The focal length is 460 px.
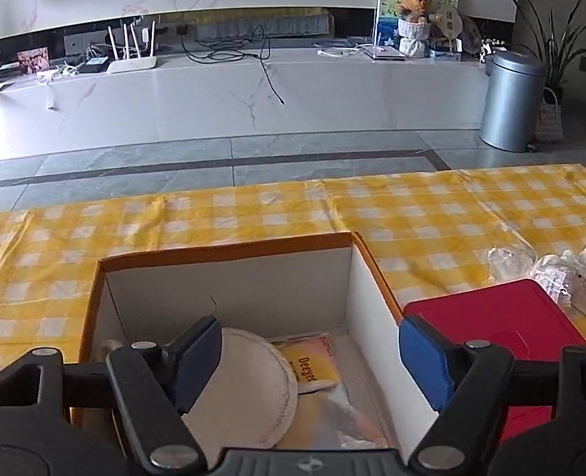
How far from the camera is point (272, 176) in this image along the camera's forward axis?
1509mm

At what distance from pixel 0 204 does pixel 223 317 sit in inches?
54.33

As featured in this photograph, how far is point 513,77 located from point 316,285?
1.598m

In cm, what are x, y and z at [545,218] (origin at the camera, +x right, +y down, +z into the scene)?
(36.2, -2.5, 58.4)

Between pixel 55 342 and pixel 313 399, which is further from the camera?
pixel 55 342

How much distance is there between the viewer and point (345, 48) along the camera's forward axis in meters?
1.789

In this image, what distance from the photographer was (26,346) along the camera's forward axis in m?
0.387

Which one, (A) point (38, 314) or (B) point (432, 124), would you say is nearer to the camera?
(A) point (38, 314)

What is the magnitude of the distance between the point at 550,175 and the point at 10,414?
81.7 cm

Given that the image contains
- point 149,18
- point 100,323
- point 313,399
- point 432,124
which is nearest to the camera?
point 100,323

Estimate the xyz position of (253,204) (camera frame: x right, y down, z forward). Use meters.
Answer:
(-0.053, -0.044, 0.602)

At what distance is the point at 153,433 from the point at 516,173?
75.6cm

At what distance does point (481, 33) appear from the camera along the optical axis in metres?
1.870

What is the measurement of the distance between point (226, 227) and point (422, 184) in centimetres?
29.7

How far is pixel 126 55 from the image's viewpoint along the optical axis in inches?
64.93

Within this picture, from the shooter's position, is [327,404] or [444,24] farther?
[444,24]

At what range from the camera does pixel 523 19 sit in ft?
6.062

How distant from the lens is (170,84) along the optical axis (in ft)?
5.221

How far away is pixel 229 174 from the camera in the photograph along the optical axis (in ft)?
4.972

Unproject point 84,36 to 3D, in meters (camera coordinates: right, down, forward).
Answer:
(-0.888, -0.834, 1.642)

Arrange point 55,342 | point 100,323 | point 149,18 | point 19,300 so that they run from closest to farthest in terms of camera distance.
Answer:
point 100,323, point 55,342, point 19,300, point 149,18

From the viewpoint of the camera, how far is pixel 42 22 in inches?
61.55

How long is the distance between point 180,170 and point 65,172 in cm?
45.6
